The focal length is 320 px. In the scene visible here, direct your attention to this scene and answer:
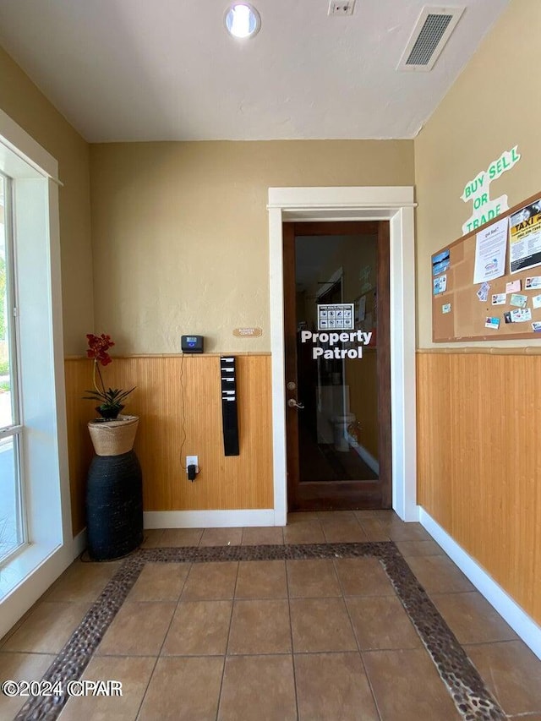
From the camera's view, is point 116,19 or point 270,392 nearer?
point 116,19

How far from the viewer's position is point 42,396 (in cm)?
187

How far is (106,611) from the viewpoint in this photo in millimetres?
1595

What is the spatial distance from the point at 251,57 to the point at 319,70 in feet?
1.22

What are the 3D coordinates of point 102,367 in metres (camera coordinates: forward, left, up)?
(2.31, 1.21, -0.05)

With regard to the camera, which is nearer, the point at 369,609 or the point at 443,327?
the point at 369,609

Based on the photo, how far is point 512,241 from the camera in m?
1.44

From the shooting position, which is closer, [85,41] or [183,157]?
[85,41]

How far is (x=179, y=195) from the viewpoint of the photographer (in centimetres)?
231

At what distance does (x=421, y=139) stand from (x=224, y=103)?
4.47 feet

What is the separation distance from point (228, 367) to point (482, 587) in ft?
6.25

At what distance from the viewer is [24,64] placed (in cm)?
168

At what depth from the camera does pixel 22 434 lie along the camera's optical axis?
1854 millimetres

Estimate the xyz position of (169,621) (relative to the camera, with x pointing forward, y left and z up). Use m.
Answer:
(1.53, 0.48, -1.24)

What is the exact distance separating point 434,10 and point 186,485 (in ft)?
9.77

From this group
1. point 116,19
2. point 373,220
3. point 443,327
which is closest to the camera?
point 116,19

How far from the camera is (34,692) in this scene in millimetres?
1223

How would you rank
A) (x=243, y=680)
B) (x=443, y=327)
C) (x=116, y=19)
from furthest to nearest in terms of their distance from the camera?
(x=443, y=327)
(x=116, y=19)
(x=243, y=680)

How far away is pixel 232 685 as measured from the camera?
1.22m

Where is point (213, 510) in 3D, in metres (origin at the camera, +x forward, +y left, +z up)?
(2.35, 0.42, -1.10)

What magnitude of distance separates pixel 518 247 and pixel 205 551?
2.38 meters

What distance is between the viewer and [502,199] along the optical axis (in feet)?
4.98

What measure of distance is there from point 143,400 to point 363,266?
1.94m
